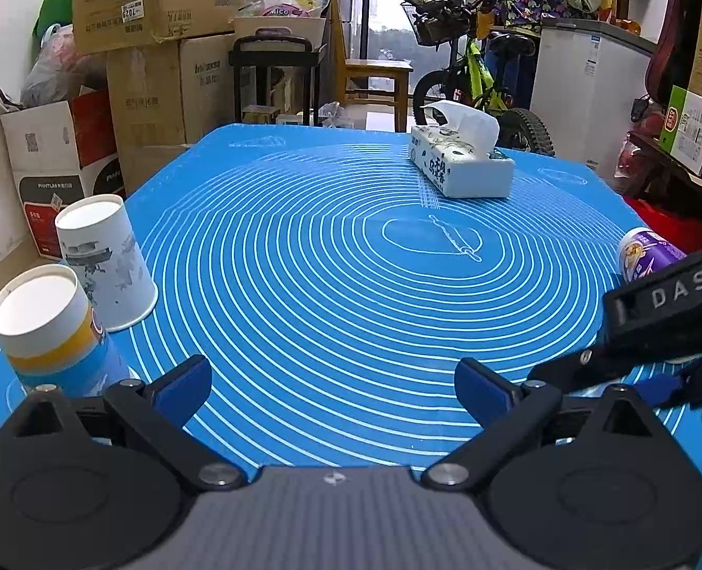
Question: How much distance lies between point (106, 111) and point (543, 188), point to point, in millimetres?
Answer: 995

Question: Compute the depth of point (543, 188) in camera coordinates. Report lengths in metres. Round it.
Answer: 0.49

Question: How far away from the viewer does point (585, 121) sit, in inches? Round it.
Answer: 46

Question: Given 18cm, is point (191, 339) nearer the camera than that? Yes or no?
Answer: No.

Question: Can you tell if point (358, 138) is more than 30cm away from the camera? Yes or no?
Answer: Yes.

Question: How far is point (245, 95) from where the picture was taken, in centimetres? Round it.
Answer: 99

